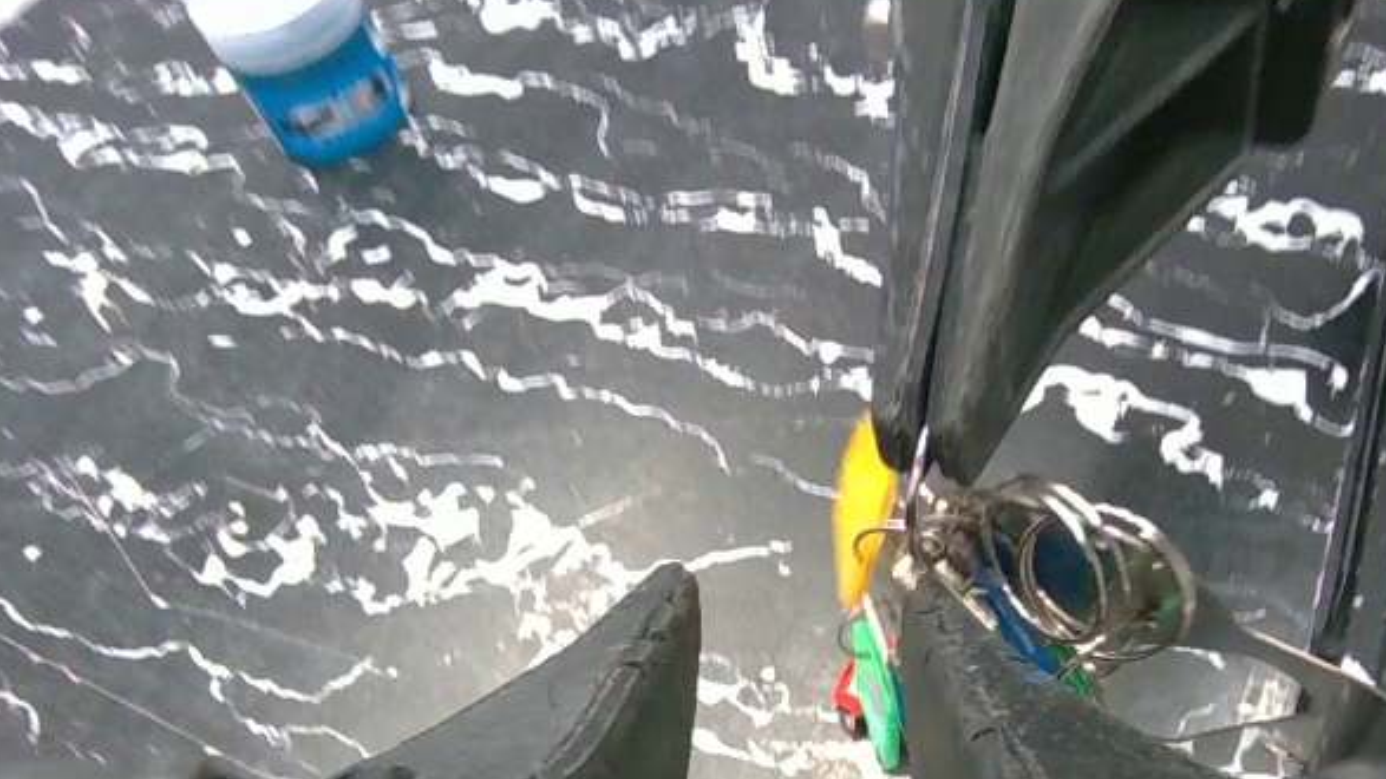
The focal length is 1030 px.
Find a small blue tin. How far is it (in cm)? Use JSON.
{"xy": [277, 8], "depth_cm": 40.8}
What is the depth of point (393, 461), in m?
0.366
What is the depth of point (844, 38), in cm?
46.8
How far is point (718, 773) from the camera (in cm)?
29.4
